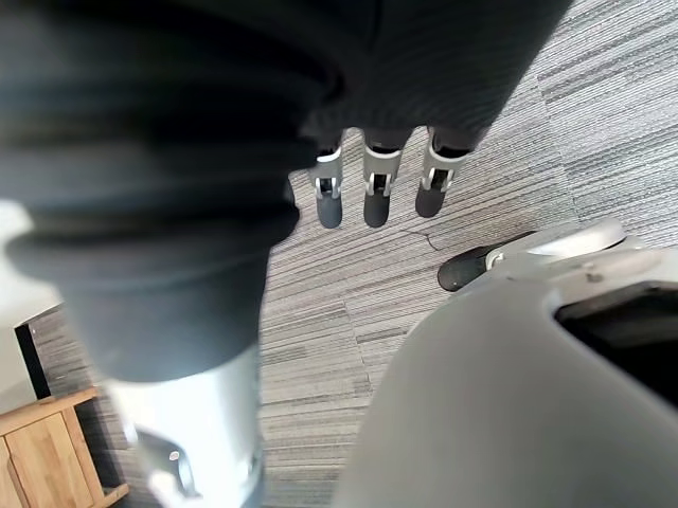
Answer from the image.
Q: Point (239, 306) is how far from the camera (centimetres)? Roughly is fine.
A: I'd say 7 centimetres.
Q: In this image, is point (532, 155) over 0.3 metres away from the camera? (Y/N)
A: Y
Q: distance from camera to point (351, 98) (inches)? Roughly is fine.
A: 3 inches from the camera.
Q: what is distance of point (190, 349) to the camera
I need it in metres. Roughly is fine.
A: Depth: 0.07 metres.
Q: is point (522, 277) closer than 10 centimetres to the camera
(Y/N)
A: N
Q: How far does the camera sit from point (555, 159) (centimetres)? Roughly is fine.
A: 51 centimetres, roughly.
